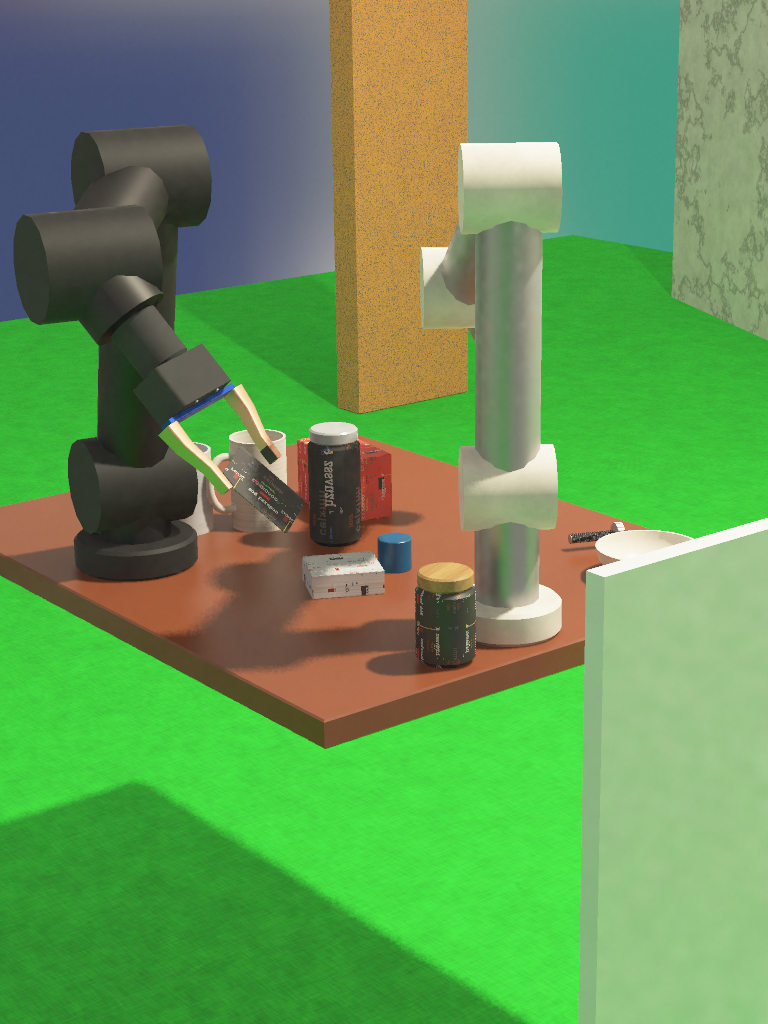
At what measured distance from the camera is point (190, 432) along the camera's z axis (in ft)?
17.342

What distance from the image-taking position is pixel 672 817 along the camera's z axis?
1.583m

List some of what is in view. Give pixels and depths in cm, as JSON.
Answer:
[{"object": "cylinder", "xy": [395, 552], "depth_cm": 222.0}, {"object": "card", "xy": [264, 489], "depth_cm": 194.2}]

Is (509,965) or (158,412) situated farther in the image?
(509,965)

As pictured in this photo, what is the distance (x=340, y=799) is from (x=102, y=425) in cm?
110.5

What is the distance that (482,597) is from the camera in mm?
2024

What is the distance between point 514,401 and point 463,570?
0.175 m

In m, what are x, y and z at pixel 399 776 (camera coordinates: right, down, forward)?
(0.025, 0.429, 3.195)

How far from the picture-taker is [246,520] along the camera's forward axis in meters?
2.378

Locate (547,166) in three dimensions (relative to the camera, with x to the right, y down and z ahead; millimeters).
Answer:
(156, -329, 1877)

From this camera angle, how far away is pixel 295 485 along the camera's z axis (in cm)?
256.9

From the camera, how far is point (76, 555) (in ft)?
7.374

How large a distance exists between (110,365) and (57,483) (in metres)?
2.739

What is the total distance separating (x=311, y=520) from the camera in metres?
2.325

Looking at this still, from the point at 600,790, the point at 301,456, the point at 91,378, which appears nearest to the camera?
the point at 600,790

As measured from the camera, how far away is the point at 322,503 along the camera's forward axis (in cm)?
230.4

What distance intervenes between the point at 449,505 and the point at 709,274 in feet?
14.333

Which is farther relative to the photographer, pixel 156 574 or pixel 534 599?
pixel 156 574
